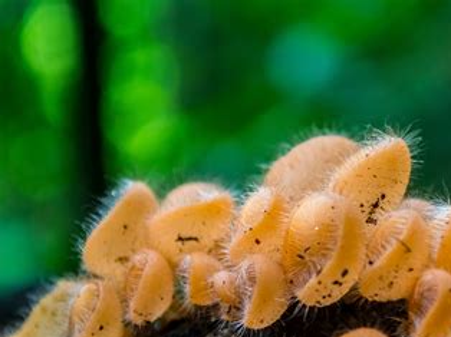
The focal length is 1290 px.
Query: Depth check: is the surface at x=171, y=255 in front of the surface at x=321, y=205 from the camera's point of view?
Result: No.
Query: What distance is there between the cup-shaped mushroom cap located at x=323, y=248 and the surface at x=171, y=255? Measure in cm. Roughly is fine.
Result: Just about 5cm.
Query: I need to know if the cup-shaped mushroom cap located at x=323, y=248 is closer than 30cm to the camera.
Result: Yes.
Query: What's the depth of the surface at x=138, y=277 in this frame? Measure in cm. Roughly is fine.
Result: It's about 27cm away.
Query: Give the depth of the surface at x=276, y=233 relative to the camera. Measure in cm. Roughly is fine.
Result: Maybe 25cm.
